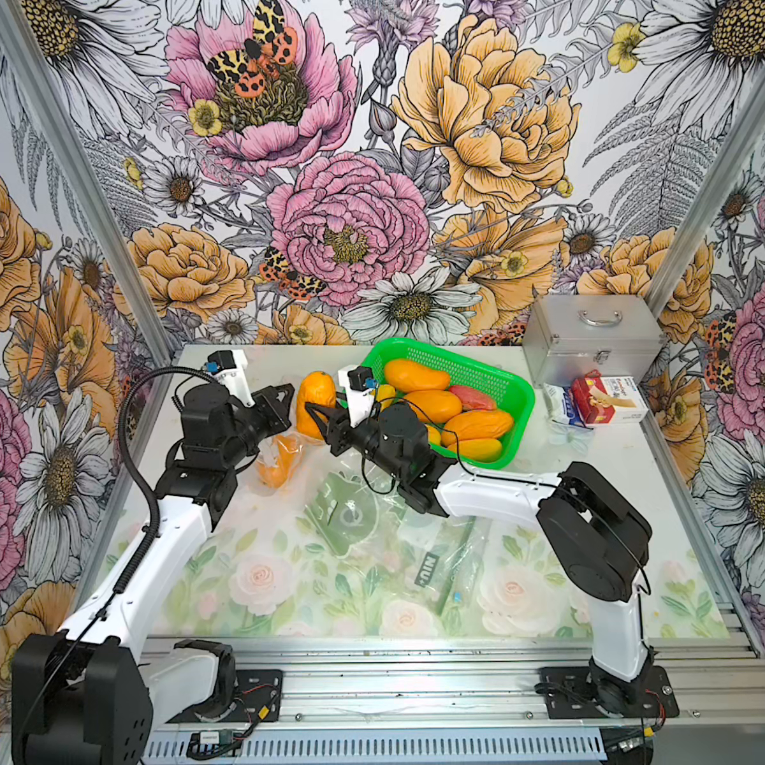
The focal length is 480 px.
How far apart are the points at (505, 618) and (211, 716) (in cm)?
49.1
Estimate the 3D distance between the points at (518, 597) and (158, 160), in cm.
103.3
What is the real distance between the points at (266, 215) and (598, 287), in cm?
77.5
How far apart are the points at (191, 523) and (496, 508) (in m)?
0.363
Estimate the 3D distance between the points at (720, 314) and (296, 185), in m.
0.864
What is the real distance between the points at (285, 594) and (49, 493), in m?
0.445
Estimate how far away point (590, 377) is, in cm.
112.8
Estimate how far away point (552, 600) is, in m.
0.857
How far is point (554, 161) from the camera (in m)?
0.913
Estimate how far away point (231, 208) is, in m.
0.980
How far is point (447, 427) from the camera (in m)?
1.045
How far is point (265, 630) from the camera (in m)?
0.819
